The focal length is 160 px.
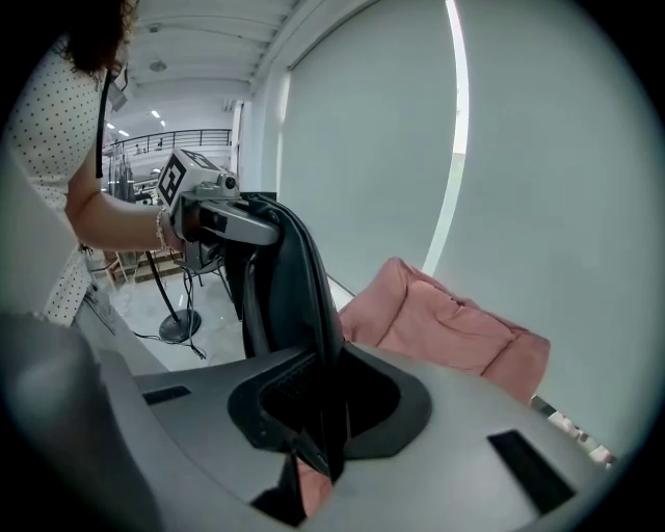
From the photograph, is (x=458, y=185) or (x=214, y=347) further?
(x=214, y=347)

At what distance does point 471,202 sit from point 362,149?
590 millimetres

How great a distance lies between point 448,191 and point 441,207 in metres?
0.06

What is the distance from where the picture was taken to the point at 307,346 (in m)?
0.09

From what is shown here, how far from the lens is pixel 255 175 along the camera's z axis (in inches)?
65.87

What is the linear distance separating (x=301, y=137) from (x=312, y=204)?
62.7cm

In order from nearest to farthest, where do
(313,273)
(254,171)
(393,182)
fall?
(313,273)
(393,182)
(254,171)

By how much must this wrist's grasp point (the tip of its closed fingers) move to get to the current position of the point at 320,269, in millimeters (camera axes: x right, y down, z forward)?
(-2, -49, 7)

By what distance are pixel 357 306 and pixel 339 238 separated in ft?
1.86

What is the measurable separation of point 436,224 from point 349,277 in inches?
24.15

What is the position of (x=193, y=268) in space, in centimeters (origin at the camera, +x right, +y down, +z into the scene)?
(-19.4, 0.7, 17.7)

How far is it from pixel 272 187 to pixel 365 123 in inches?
52.07

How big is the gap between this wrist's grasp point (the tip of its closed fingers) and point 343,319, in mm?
463

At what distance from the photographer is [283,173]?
4.999 ft

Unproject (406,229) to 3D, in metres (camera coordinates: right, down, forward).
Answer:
(0.322, -0.152, 0.638)

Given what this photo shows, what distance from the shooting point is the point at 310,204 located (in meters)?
1.22

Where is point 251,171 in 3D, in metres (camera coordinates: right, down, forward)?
(-1.078, -1.228, 1.784)

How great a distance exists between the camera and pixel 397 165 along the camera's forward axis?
59.7cm

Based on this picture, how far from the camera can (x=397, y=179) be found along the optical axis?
24.23 inches

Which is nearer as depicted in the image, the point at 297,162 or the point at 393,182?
the point at 393,182

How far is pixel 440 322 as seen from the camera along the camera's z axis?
0.42 meters

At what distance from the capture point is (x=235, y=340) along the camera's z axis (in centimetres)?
109.7

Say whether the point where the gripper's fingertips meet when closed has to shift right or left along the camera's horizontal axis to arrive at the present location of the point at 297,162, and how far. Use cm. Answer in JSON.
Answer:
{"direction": "left", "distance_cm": 30.8}

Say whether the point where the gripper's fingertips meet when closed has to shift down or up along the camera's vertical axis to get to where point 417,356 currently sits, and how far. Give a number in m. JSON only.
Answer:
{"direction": "down", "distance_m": 0.278}

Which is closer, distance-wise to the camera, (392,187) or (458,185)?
(458,185)

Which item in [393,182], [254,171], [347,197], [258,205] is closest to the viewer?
[258,205]

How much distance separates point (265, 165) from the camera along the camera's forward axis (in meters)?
1.48
